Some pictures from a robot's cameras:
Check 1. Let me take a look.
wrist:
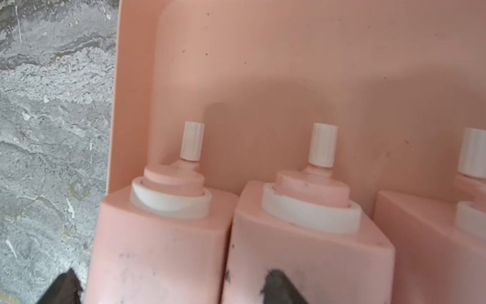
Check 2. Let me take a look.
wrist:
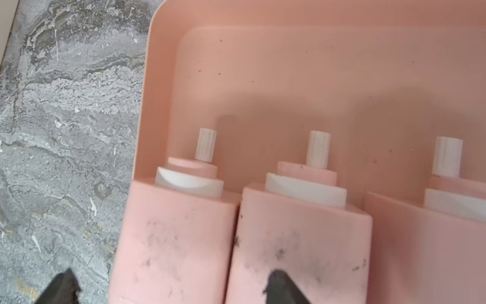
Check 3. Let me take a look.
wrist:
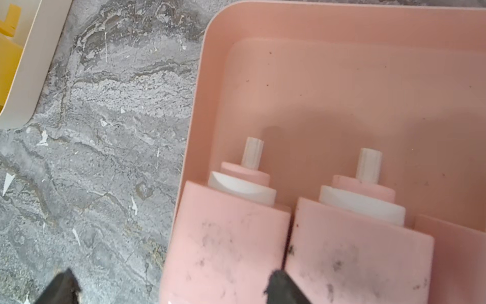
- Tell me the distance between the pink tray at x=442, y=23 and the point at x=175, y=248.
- About 18.9cm
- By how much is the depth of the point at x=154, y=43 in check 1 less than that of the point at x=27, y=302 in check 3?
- 6.4cm
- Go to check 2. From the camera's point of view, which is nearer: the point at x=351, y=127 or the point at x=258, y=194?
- The point at x=258, y=194
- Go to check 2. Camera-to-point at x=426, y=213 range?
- About 15.4cm
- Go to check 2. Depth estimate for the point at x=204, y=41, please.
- About 24.0cm
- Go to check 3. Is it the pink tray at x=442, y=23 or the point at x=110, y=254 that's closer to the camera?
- The pink tray at x=442, y=23
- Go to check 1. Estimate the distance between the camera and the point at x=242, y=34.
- About 19.8cm
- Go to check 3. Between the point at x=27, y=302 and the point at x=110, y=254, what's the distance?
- About 8.1cm
